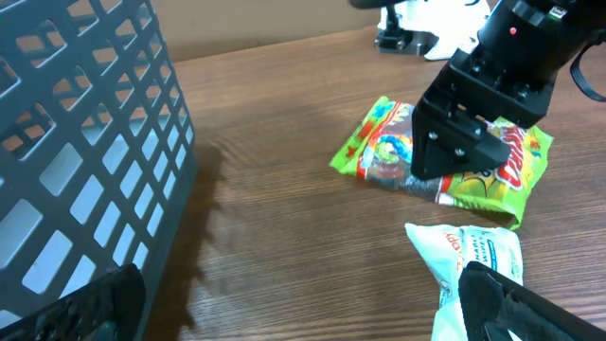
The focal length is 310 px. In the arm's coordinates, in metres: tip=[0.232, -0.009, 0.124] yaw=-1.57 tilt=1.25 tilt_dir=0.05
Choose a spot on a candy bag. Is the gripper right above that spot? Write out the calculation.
Candy bag: pixel (373, 157)
Going straight down, the gripper lands: below the picture
Gap right in the picture ≈ 0.049 m
Gap up in the picture ≈ 0.178 m
Picture right, in the arm's axes = (cos(yaw), sin(yaw)) = (cos(-1.57), sin(-1.57)) = (0.001, -1.000)
Picture up, in the arm's axes = (-sin(yaw), cos(yaw)) = (1.000, 0.001)
Move = gap right × picture right + gap up × picture up = 0.049 × (0.001, -1.000) + 0.178 × (1.000, 0.001) = (0.178, -0.049) m
New position = tip + move = (0.232, -0.009) + (0.178, -0.049) = (0.410, -0.058) m
Length of the move = √(0.178² + (-0.049)²) = 0.185 m
Lined up (within 0.02 m)? 0.185 ≥ 0.02, so no
